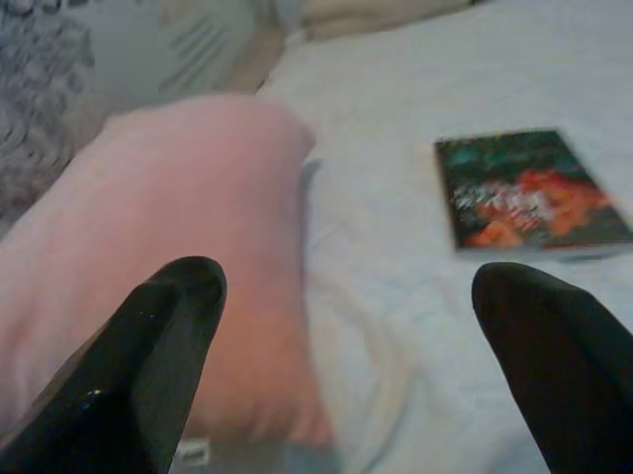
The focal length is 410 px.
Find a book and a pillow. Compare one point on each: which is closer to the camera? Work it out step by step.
Book: at (521, 195), depth ≈ 40.2 cm
Pillow: at (194, 177), depth ≈ 29.7 cm
Compare the depths: 29.7 < 40.2
Closer: pillow
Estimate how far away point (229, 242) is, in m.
0.269
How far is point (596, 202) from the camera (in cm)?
37.5
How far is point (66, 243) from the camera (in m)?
0.246
